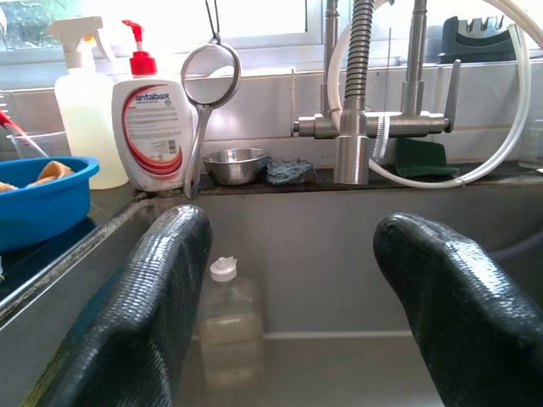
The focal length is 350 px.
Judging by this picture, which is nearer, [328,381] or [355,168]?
[355,168]

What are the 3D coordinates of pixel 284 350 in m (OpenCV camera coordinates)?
(0.014, 0.207, 0.467)

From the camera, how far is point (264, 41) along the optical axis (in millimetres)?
497

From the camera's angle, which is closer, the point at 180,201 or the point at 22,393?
the point at 22,393

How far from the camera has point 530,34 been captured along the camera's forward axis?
33.9 cm

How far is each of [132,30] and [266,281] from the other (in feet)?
1.11

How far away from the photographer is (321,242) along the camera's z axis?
0.43 m

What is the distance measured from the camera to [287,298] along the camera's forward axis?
1.520ft

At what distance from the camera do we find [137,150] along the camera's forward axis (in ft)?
1.30

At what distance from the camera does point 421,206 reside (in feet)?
1.34

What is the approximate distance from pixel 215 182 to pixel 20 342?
25.4 centimetres

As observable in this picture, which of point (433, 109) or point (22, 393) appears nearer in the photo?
point (22, 393)

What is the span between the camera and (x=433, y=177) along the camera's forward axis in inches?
15.68

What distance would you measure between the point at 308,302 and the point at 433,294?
16.16 inches

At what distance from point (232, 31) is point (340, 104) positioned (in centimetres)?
22.8

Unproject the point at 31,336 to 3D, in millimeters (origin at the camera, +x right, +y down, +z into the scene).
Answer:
(-158, 88, 218)

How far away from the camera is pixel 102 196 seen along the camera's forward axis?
0.40 meters

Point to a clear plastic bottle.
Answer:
(227, 322)
